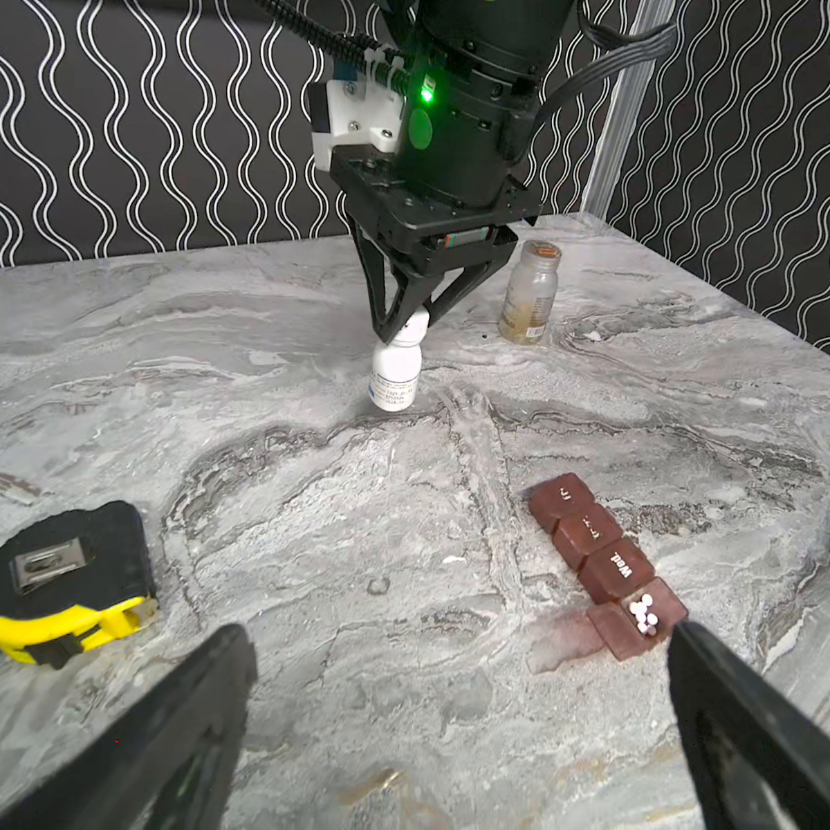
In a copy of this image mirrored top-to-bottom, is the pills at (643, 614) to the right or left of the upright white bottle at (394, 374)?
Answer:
right
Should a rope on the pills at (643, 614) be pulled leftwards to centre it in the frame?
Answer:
yes
